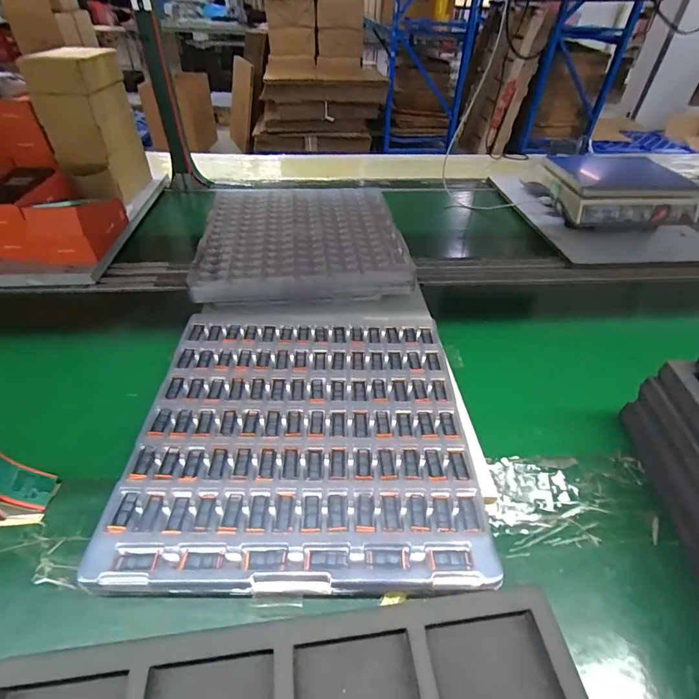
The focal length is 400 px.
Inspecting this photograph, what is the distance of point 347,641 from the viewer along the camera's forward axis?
358mm

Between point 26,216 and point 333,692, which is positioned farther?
point 26,216

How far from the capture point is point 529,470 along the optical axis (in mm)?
506

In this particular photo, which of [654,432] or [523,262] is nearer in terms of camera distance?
[654,432]

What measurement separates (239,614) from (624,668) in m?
0.358

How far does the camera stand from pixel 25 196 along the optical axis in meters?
0.729

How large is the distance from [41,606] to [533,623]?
465 millimetres

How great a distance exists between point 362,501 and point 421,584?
94 mm

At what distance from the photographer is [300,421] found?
50.3cm

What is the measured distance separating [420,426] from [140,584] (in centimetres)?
33.2

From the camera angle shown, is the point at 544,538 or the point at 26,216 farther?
the point at 26,216

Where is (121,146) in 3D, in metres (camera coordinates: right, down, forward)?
(-0.533, -0.474, 0.933)

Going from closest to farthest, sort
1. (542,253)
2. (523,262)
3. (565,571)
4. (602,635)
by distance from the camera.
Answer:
(602,635) < (565,571) < (523,262) < (542,253)

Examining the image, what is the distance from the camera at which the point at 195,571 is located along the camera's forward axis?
0.375m

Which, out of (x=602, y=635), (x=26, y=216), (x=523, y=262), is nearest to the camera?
(x=602, y=635)

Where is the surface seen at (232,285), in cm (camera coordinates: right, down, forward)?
(-19.8, -10.9, 67.9)

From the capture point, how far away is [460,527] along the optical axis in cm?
41.2

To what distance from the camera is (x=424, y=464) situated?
464 millimetres

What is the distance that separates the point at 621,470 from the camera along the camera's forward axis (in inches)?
20.24

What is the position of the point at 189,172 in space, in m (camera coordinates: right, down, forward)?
(-0.439, -0.485, 1.096)

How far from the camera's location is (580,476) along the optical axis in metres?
0.501

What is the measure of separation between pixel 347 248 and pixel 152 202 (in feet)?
1.977

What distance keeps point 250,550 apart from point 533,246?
3.215 ft
